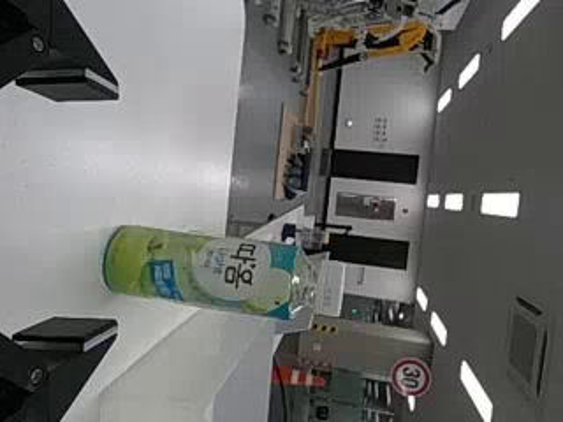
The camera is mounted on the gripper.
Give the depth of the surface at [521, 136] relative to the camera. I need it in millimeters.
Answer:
4461 mm
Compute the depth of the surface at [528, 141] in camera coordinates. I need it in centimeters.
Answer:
421.3 cm
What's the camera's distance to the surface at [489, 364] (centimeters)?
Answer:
451.5 cm
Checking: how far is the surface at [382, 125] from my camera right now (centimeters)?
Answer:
1087.8 cm
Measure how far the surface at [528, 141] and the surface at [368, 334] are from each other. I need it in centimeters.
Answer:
516.1 cm
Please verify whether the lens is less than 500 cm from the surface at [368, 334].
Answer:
no
